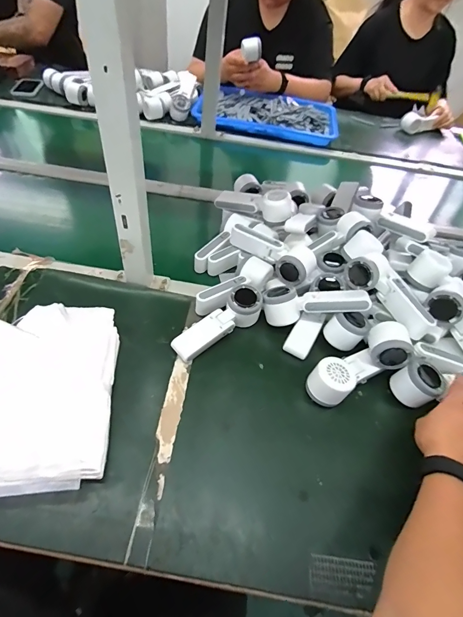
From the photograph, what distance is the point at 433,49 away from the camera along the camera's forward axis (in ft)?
4.656

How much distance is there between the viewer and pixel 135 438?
1.452 feet

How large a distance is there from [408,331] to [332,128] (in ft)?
2.997

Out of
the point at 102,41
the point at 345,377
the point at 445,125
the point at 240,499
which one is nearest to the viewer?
the point at 102,41

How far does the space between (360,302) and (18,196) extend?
1978 millimetres

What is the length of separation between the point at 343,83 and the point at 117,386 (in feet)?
5.036

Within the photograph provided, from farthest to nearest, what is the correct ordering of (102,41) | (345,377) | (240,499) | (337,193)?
(337,193) → (345,377) → (240,499) → (102,41)

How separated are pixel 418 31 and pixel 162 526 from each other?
1810mm

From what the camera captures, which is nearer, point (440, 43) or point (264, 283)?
point (264, 283)

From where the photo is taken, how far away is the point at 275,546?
39.2 centimetres

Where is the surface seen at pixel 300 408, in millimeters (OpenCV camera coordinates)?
(102, 150, 506)

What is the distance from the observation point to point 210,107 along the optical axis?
3.459 ft

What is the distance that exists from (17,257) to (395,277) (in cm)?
68.4

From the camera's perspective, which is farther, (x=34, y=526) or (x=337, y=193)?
(x=337, y=193)

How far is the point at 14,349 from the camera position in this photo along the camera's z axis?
1.446 ft

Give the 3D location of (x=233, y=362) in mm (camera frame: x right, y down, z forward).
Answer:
(2, 88, 545)

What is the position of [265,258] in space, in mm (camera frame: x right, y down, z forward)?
(63, -92, 646)

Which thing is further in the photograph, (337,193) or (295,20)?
(295,20)

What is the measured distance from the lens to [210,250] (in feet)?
2.170

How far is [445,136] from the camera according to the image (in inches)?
52.74

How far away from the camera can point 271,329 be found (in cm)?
58.8

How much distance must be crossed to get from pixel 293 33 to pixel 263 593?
169.4 cm

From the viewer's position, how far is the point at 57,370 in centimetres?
45.5
